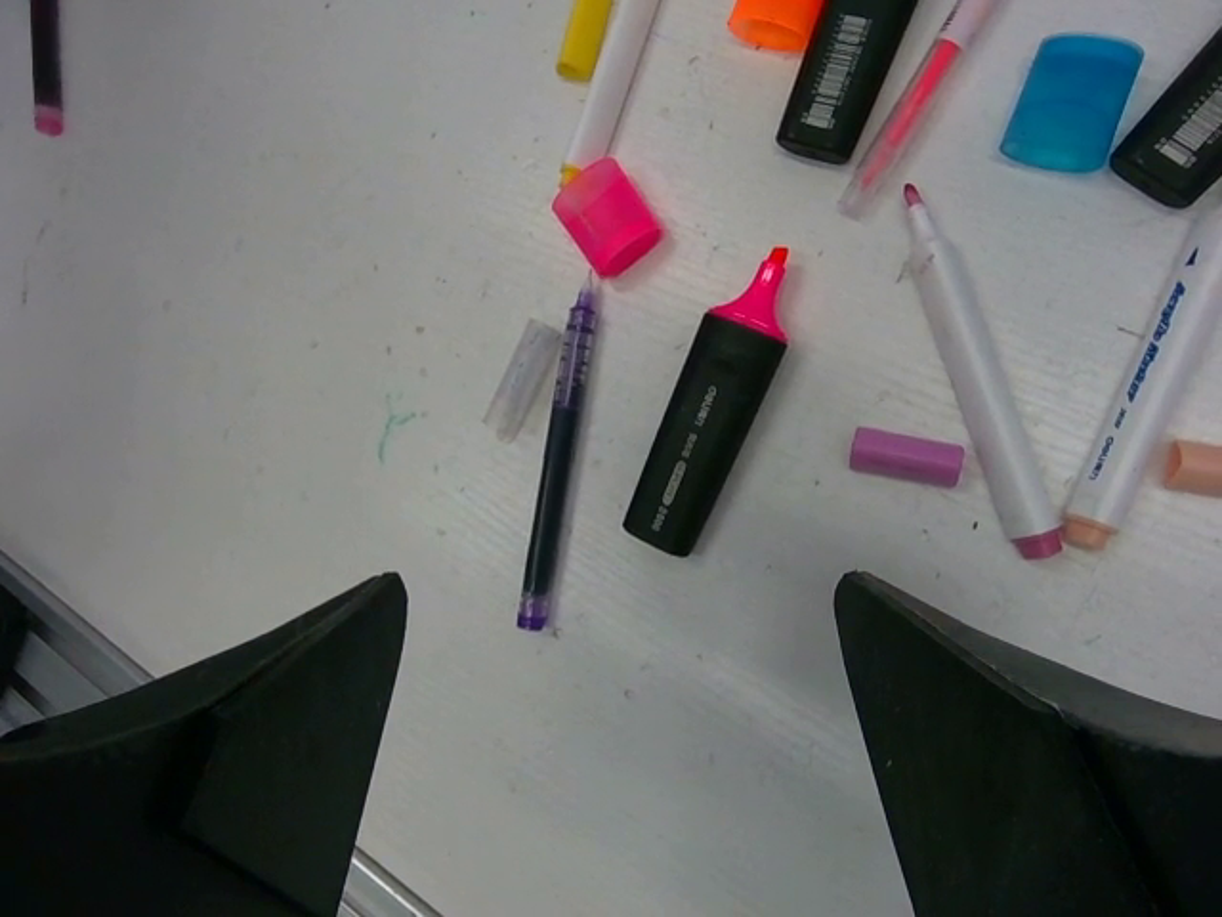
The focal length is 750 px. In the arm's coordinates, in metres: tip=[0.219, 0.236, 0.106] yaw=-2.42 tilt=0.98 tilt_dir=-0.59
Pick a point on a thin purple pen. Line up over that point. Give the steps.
Thin purple pen: pixel (560, 459)
Spot straight below the gripper: (729, 541)
Error right in the picture ≈ -0.056 m
Error up in the picture ≈ 0.028 m
Picture right, in the arm's axes = (cos(yaw), sin(yaw)) = (cos(-2.42), sin(-2.42)) = (-0.751, -0.661)
Picture up, in the arm's axes = (-sin(yaw), cos(yaw)) = (0.661, -0.751)
Move = error right × picture right + error up × picture up = -0.056 × (-0.751, -0.661) + 0.028 × (0.661, -0.751) = (0.061, 0.016) m
Goal = tip + move = (0.219, 0.236) + (0.061, 0.016) = (0.280, 0.252) m
Distance to move = √(0.061² + 0.016²) = 0.063 m
Lined up to begin with (within 0.02 m)? 0.063 ≥ 0.02, so no
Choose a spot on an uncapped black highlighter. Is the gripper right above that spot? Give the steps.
Uncapped black highlighter: pixel (711, 432)
Spot straight below the gripper: (729, 541)
Error right in the picture ≈ -0.002 m
Error up in the picture ≈ 0.034 m
Picture right, in the arm's axes = (cos(yaw), sin(yaw)) = (cos(-2.42), sin(-2.42)) = (-0.751, -0.661)
Picture up, in the arm's axes = (-sin(yaw), cos(yaw)) = (0.661, -0.751)
Move = error right × picture right + error up × picture up = -0.002 × (-0.751, -0.661) + 0.034 × (0.661, -0.751) = (0.024, -0.024) m
Goal = tip + move = (0.219, 0.236) + (0.024, -0.024) = (0.243, 0.212) m
Distance to move = √(0.024² + (-0.024)²) = 0.034 m
Lined up (within 0.02 m)? 0.034 ≥ 0.02, so no
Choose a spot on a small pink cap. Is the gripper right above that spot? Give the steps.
Small pink cap: pixel (907, 455)
Spot straight below the gripper: (729, 541)
Error right in the picture ≈ 0.054 m
Error up in the picture ≈ 0.026 m
Picture right, in the arm's axes = (cos(yaw), sin(yaw)) = (cos(-2.42), sin(-2.42)) = (-0.751, -0.661)
Picture up, in the arm's axes = (-sin(yaw), cos(yaw)) = (0.661, -0.751)
Move = error right × picture right + error up × picture up = 0.054 × (-0.751, -0.661) + 0.026 × (0.661, -0.751) = (-0.023, -0.055) m
Goal = tip + move = (0.219, 0.236) + (-0.023, -0.055) = (0.196, 0.181) m
Distance to move = √((-0.023)² + (-0.055)²) = 0.060 m
Lined up (within 0.02 m)? 0.060 ≥ 0.02, so no
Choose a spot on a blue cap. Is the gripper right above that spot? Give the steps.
Blue cap: pixel (1074, 100)
Spot straight below the gripper: (729, 541)
Error right in the picture ≈ 0.099 m
Error up in the picture ≈ 0.120 m
Picture right, in the arm's axes = (cos(yaw), sin(yaw)) = (cos(-2.42), sin(-2.42)) = (-0.751, -0.661)
Picture up, in the arm's axes = (-sin(yaw), cos(yaw)) = (0.661, -0.751)
Move = error right × picture right + error up × picture up = 0.099 × (-0.751, -0.661) + 0.120 × (0.661, -0.751) = (0.005, -0.156) m
Goal = tip + move = (0.219, 0.236) + (0.005, -0.156) = (0.224, 0.080) m
Distance to move = √(0.005² + (-0.156)²) = 0.156 m
Lined up (within 0.02 m)? 0.156 ≥ 0.02, so no
